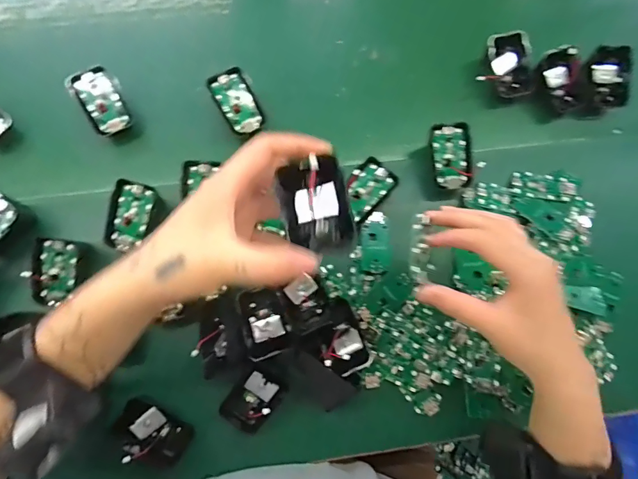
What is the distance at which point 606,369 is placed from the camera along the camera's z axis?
41.1 centimetres

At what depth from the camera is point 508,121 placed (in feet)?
1.606

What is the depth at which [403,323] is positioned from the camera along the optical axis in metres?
0.397

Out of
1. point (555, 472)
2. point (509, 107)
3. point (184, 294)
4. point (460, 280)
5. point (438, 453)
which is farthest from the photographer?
point (438, 453)

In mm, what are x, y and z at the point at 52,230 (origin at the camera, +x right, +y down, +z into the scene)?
(-290, -10, 431)

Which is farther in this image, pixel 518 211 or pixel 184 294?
pixel 518 211

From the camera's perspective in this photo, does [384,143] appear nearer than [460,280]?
No

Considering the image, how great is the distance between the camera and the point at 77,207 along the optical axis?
440 millimetres

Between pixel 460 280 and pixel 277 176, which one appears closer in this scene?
pixel 277 176

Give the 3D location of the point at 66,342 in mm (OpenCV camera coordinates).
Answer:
(-156, 64, 245)

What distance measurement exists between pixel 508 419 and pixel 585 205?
24.9 centimetres

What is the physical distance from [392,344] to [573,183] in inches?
10.68

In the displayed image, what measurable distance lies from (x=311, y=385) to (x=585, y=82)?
459 mm

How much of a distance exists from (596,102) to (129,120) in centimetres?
53.7

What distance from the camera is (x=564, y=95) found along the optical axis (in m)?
0.463

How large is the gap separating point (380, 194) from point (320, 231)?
16.3 cm

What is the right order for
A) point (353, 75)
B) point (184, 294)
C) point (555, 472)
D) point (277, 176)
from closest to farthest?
1. point (184, 294)
2. point (277, 176)
3. point (555, 472)
4. point (353, 75)

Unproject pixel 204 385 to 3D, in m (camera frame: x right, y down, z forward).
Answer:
(-0.115, 0.147, 0.397)

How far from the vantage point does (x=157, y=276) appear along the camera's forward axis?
9.14 inches

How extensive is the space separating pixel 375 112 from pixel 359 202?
209 millimetres

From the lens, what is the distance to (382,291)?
0.413m

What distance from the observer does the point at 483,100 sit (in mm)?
490

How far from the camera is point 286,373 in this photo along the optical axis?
370mm
